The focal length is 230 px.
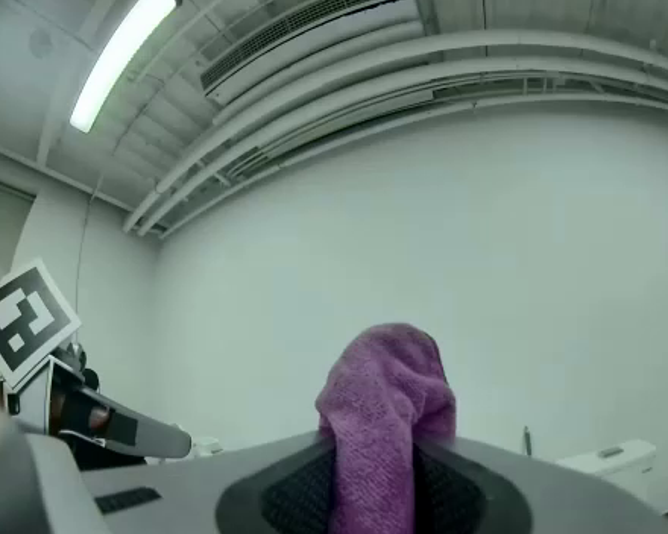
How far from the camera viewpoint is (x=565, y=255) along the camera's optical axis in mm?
759

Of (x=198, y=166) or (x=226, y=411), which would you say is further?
(x=198, y=166)

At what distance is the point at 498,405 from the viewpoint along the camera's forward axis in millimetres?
688

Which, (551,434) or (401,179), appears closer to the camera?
(551,434)

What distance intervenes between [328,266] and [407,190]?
630mm

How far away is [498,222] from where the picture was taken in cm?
97.6

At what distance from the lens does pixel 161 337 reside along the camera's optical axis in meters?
2.085

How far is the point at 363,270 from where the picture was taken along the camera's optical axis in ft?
4.029

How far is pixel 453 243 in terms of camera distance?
1.051 meters

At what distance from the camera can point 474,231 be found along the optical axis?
1.020 metres

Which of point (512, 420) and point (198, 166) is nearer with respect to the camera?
point (512, 420)

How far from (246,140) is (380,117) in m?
0.928

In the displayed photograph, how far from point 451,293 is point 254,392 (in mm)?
1309

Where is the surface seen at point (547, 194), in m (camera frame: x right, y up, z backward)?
(1.068, 0.437, -0.891)

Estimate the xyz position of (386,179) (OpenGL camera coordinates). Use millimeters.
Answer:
(303, 538, -1366)

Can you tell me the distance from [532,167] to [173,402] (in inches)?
126.44

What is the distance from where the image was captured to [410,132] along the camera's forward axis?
1416 millimetres

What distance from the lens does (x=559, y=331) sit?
0.669 meters

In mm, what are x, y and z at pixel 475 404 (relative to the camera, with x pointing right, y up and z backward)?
(597, -572, -738)

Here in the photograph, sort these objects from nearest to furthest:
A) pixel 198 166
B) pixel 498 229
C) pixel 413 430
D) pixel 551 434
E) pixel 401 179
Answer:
pixel 413 430 → pixel 551 434 → pixel 498 229 → pixel 401 179 → pixel 198 166

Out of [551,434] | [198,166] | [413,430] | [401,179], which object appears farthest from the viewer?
[198,166]

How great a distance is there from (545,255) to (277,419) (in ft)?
5.569
